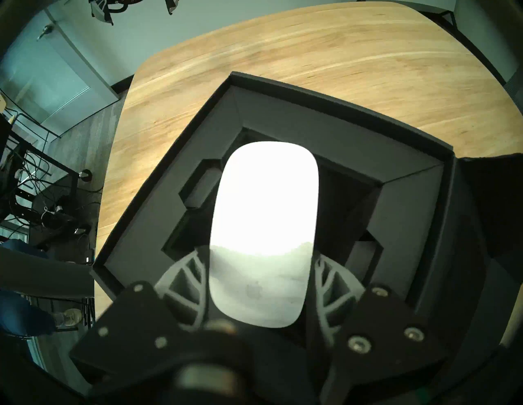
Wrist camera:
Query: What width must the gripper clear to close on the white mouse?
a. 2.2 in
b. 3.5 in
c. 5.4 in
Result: a
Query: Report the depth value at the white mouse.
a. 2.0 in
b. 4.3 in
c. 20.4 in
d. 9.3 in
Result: b
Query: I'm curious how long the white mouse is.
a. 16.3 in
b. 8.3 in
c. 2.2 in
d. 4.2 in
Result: d
